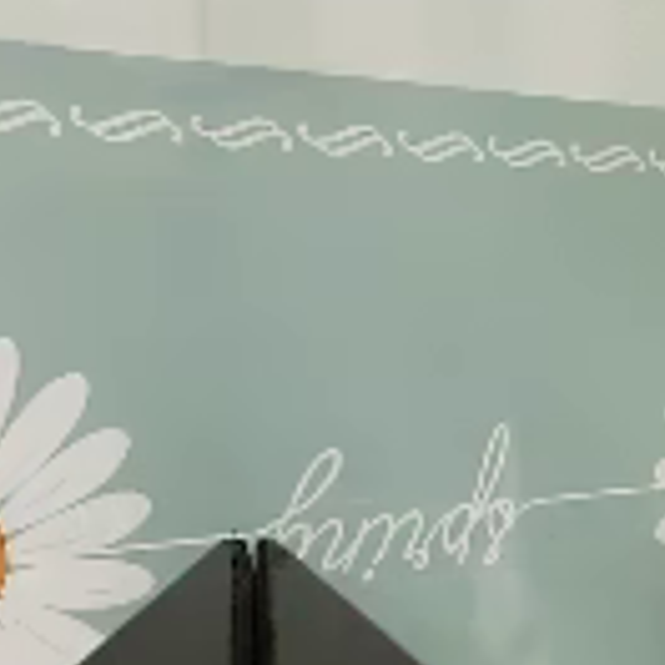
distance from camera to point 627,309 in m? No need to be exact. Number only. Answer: 0.42
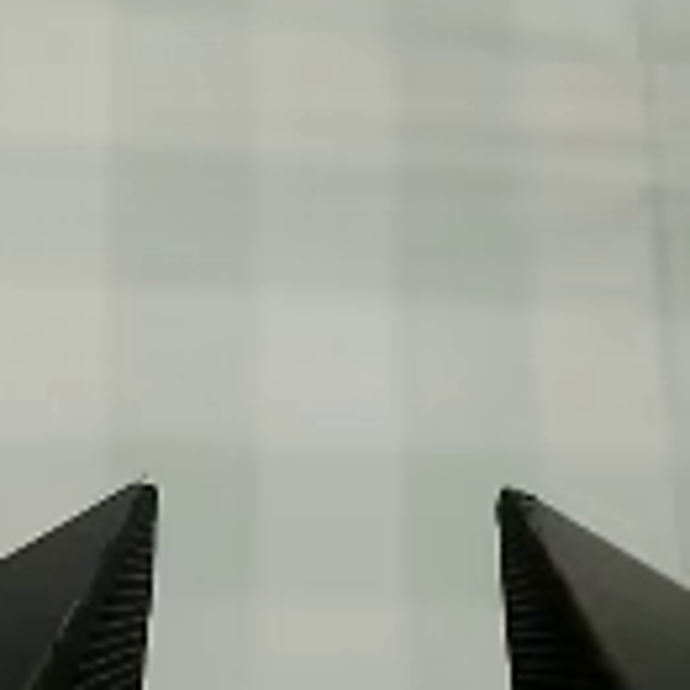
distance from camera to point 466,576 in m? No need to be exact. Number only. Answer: 0.33
